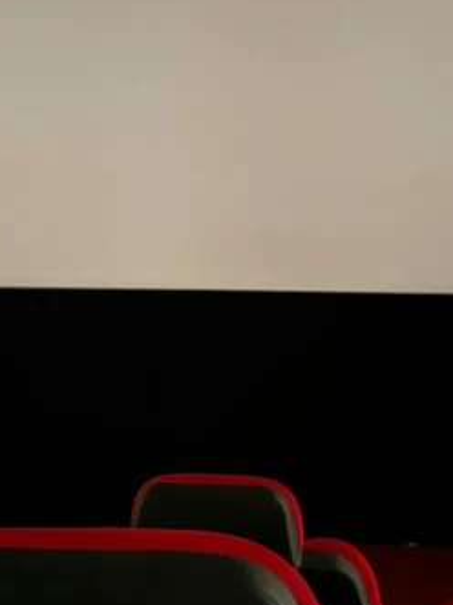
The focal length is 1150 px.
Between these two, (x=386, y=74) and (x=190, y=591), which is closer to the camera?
(x=190, y=591)

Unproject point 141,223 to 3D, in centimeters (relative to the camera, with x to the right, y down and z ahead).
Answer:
(-29, -27, 388)

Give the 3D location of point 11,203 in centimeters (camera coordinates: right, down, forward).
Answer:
(-73, -34, 390)

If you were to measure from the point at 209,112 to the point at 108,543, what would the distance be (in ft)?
10.6

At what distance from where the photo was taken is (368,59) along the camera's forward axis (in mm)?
3816

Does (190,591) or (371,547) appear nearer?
(190,591)

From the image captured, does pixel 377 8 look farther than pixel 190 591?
Yes

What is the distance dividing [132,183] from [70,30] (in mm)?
566

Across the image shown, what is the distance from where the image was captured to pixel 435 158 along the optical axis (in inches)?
150

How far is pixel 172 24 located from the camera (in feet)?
12.6

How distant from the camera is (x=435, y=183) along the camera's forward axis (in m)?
3.83

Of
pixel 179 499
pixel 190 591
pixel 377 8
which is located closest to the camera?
pixel 190 591

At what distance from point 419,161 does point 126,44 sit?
1.05 metres

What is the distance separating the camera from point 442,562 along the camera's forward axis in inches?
161

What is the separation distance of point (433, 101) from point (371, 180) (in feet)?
1.07

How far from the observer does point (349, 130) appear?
12.6 feet

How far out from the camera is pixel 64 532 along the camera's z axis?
2.48 ft

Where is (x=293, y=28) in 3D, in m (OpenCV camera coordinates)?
(0.22, -0.91, 3.82)

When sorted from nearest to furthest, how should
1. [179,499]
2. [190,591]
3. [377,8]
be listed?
[190,591]
[179,499]
[377,8]

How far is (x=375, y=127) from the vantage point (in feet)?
12.6

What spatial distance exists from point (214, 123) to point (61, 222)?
0.62 meters

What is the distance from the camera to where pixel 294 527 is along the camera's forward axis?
5.36ft

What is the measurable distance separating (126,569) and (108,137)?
3.27 meters
